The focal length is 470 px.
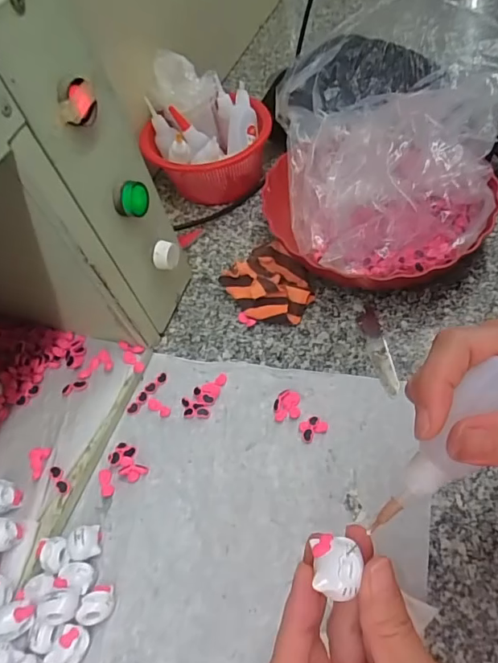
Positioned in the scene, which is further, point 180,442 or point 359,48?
point 359,48

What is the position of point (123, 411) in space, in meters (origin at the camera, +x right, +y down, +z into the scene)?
(-0.111, 0.073, 0.446)

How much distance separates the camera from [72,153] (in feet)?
1.129

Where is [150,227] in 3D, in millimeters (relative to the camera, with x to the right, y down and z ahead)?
(-86, -93, 445)

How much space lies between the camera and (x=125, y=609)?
13.84 inches

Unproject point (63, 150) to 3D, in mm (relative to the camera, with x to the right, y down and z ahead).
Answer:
(-120, -119, 336)

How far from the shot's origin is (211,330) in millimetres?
490

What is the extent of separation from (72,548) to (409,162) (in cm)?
46.2

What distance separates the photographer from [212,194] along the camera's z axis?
59.2 centimetres

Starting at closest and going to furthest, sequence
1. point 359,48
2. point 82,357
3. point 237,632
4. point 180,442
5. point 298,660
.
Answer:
point 298,660 → point 237,632 → point 180,442 → point 82,357 → point 359,48

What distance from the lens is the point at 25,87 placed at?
0.302 metres

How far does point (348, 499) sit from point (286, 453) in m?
0.065

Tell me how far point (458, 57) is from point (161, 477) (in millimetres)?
560

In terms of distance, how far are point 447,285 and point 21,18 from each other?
1.295 ft

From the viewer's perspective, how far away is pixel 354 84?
572 millimetres

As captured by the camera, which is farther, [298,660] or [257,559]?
[257,559]

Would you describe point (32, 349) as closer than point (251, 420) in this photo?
No

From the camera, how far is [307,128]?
1.815 ft

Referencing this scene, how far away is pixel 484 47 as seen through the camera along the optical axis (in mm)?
538

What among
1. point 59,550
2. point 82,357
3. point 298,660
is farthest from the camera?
point 82,357

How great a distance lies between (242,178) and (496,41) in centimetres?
34.2

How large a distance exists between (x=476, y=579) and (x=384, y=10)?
22.95 inches

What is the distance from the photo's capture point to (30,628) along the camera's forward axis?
13.40 inches
